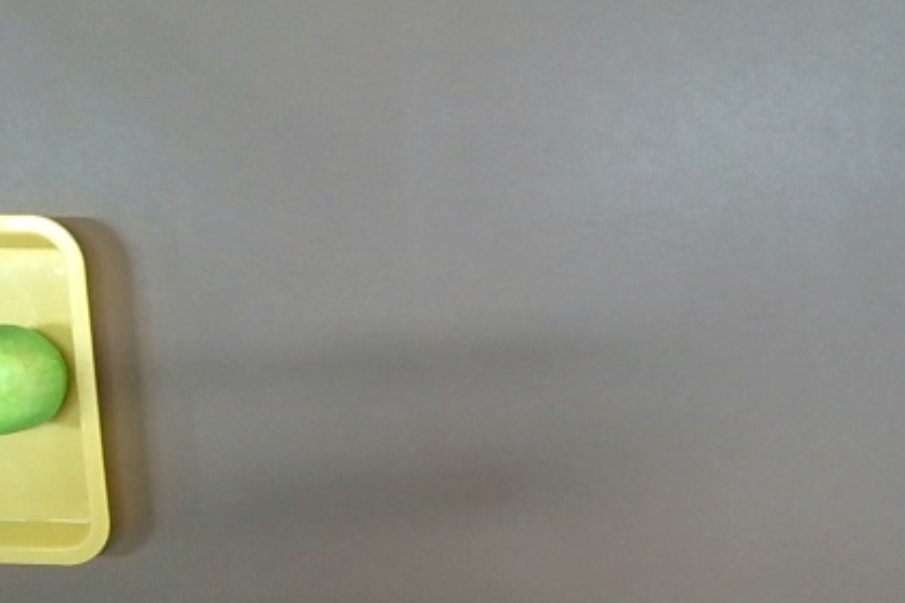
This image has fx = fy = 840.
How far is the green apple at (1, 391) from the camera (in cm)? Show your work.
Real size ≈ 7.7 cm
Edge pixels: (1, 326), (1, 436)
Size in pixels = 436 - 326 = 110 px
Depth = focal length * real size / size in pixels = 840 * 7.7 / 110 = 58.8 cm
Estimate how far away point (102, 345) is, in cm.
63.0
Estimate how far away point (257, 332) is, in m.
0.62
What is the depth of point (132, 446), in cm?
64.4
